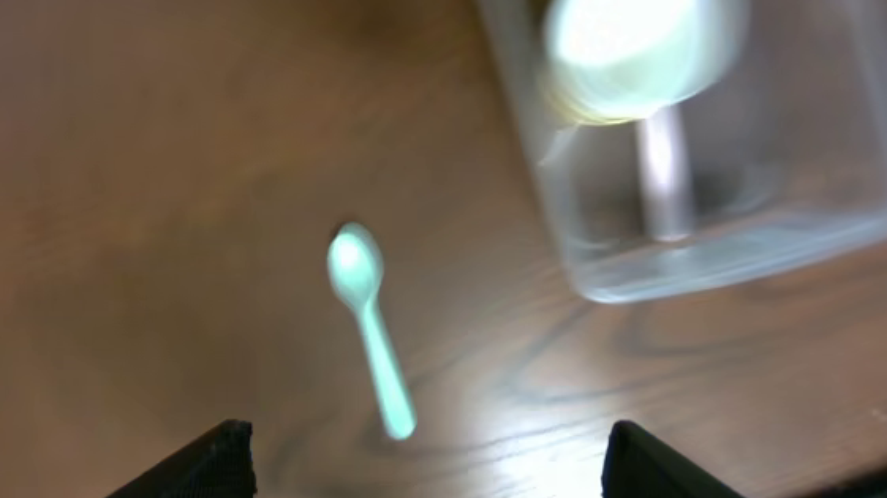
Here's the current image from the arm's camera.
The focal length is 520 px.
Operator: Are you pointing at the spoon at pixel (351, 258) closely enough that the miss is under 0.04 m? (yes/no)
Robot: no
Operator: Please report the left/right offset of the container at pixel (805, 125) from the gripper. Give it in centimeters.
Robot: right by 27.5 cm
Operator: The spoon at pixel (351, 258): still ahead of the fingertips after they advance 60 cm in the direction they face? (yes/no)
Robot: no
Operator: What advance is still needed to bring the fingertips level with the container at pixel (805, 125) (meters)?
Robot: 0.300 m
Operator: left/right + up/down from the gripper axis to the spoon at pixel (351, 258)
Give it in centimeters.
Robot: left by 5.1 cm; down by 9.1 cm
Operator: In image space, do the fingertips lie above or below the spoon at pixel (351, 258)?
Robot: below
